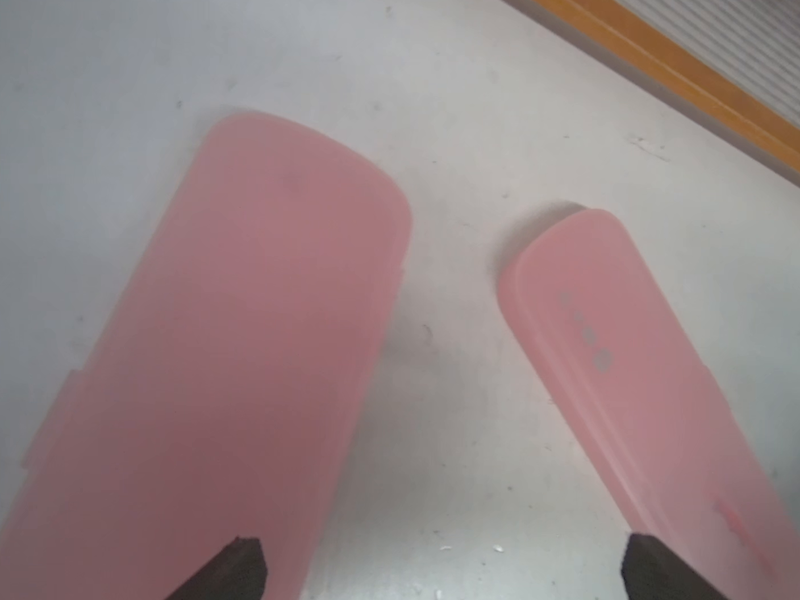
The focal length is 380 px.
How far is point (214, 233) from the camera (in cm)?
13.7
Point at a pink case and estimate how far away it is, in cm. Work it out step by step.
Location: (189, 449)
Edges: (84, 369), (335, 480)
Size in the image = √((335 − 84)² + (480 − 369)²) = 274 px
Actual size ≈ 8.6 cm
Depth = focal length × actual size ÷ size in the image = 380 × 8.6 ÷ 274 = 11.9 cm
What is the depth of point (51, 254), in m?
0.121
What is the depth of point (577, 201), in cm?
20.2
